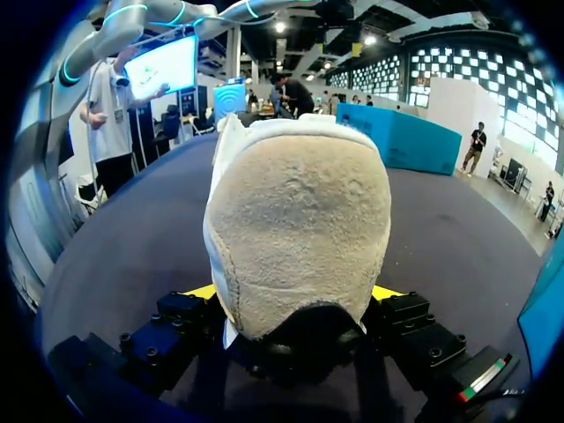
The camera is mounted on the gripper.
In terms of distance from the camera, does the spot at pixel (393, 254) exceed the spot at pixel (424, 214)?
no

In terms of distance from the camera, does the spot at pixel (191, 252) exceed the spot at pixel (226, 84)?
no

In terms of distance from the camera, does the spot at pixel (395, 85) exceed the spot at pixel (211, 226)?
yes

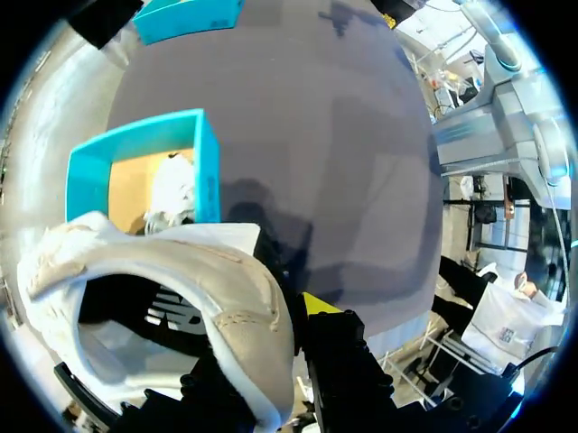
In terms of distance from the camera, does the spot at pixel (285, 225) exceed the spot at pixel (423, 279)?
no

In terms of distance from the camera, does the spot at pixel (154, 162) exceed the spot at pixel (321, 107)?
no

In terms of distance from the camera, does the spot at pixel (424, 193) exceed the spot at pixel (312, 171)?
yes

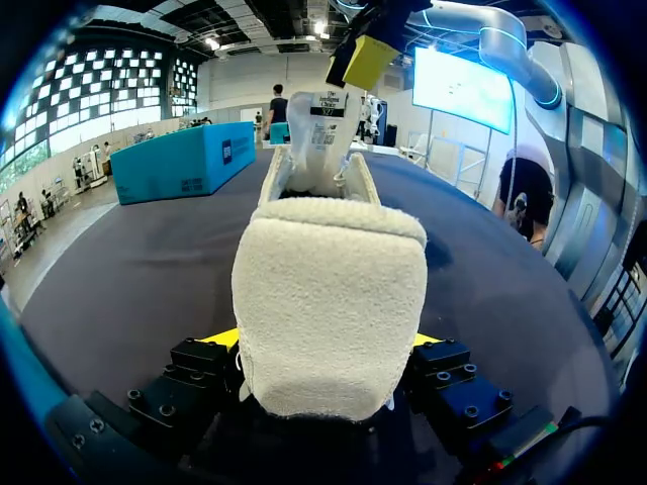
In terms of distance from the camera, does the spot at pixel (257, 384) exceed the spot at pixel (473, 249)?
no

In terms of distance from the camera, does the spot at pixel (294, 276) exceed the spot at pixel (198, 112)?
no

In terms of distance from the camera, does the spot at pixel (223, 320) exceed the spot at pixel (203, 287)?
no

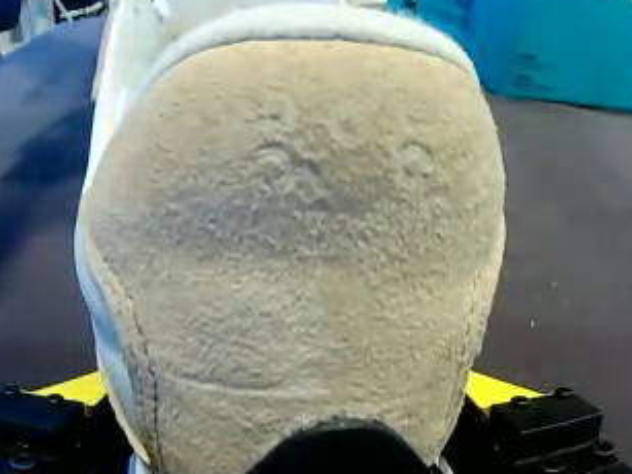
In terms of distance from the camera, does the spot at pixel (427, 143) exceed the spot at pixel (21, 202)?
no

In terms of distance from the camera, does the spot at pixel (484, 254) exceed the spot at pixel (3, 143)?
no

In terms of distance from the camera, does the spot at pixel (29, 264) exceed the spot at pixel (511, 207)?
no

